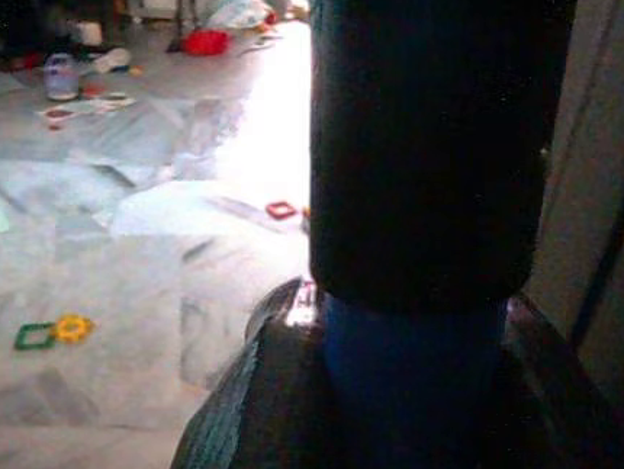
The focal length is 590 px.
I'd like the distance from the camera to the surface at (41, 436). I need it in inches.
39.8 inches
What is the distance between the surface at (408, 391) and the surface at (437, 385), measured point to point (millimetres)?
3 millimetres
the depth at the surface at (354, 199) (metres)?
0.060 metres
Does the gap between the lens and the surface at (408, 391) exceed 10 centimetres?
No
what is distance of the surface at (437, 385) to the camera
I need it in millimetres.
63 millimetres
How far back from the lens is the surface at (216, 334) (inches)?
48.8 inches
